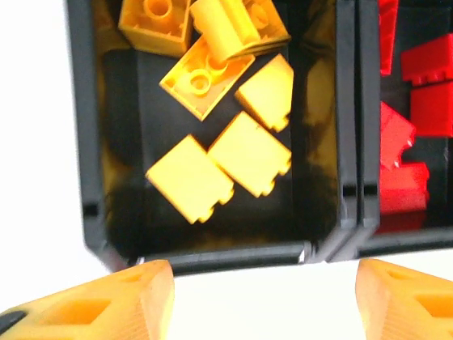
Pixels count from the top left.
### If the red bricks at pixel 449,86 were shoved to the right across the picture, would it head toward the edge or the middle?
The edge.

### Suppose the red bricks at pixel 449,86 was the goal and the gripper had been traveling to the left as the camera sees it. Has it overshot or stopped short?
Overshot.

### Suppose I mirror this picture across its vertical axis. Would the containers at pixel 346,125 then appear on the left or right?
Left.

